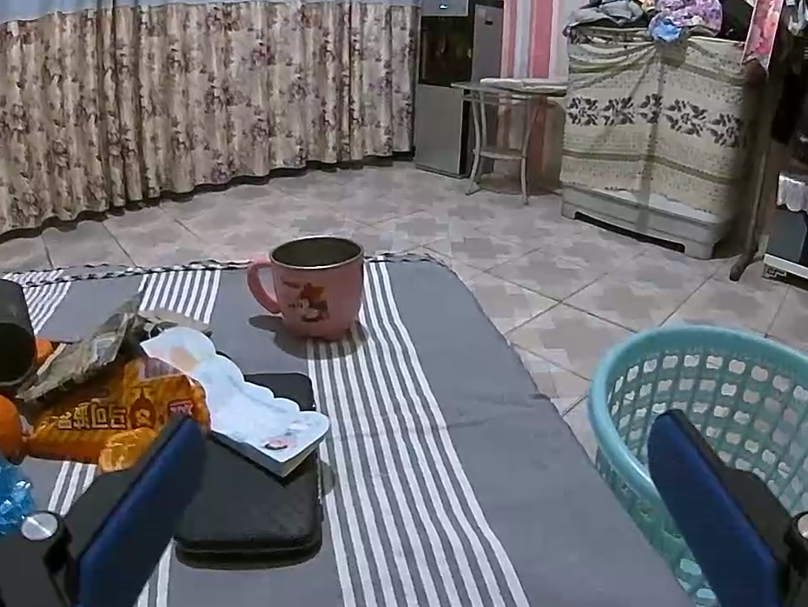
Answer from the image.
To set a cup down right next to the light blue plastic basket near (739, 410), which side of the image should it go on, right or left?
Answer: right
Suppose the light blue plastic basket near (739, 410) gets nudged to the right in the picture; would it end up more centred?
Answer: no
